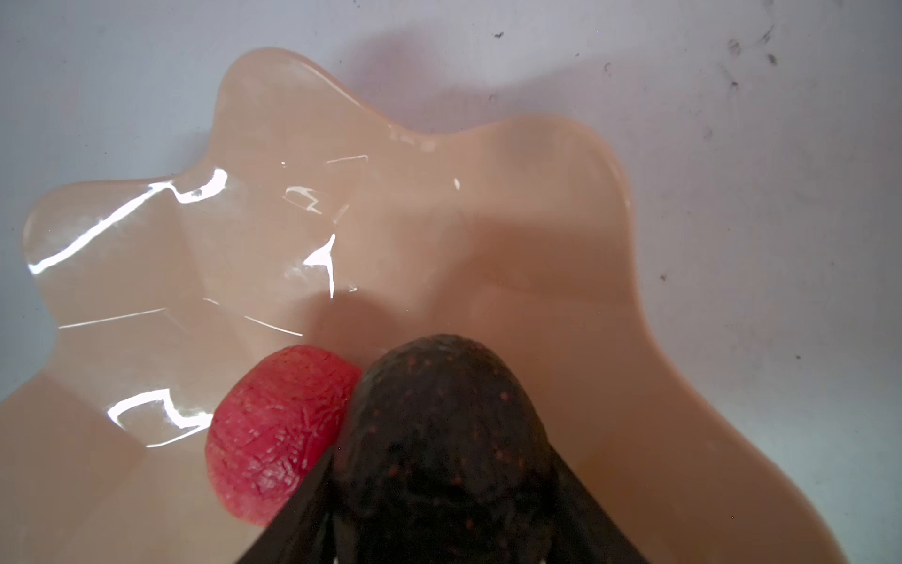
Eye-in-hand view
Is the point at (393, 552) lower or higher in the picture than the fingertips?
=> lower
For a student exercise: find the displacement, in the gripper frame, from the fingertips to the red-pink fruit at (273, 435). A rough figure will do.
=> left 5 cm, then up 0 cm, then forward 1 cm
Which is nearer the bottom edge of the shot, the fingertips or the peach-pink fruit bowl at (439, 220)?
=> the fingertips
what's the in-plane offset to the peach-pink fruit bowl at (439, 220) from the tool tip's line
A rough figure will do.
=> right 0 cm, then up 6 cm
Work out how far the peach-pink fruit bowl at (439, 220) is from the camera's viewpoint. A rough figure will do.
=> about 10 cm
